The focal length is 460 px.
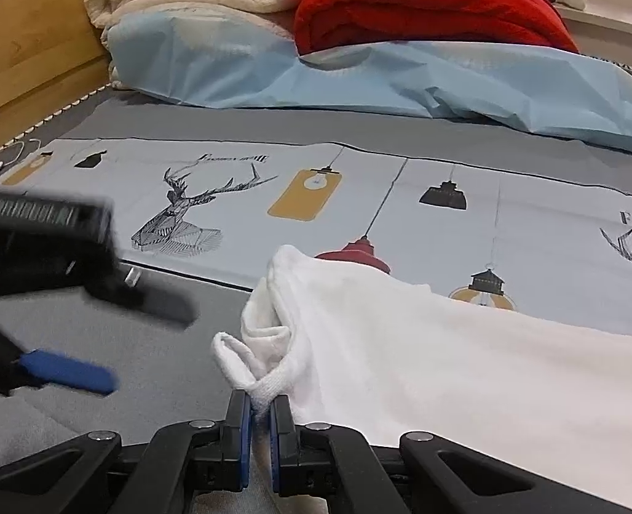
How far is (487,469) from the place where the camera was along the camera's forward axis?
0.250ft

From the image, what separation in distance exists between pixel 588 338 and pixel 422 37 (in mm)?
646

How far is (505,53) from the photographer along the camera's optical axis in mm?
707

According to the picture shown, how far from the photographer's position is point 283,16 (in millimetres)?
920

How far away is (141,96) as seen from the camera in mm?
1060

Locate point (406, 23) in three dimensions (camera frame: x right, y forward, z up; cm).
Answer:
(17.9, 77.7, 43.8)

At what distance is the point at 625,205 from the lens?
509 mm

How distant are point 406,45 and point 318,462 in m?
0.84

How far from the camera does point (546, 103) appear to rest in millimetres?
684

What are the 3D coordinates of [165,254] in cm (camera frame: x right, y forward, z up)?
(-17.2, 51.0, 0.4)

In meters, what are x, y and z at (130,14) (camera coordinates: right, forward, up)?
(-0.416, 0.918, 0.584)

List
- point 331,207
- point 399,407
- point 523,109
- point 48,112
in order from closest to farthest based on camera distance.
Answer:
point 399,407
point 331,207
point 523,109
point 48,112

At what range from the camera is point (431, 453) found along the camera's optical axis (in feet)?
0.27

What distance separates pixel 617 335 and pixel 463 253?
18.0 cm

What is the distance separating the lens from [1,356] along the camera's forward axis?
0.18m

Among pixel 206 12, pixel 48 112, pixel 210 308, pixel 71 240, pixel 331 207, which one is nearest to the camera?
pixel 71 240

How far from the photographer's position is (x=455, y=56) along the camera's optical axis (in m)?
0.75

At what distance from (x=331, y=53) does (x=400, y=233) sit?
540mm

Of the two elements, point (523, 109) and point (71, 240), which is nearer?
point (71, 240)

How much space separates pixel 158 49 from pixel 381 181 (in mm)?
646

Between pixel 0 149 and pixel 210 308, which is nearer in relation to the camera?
pixel 210 308

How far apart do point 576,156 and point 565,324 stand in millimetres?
378

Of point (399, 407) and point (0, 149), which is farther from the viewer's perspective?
point (0, 149)
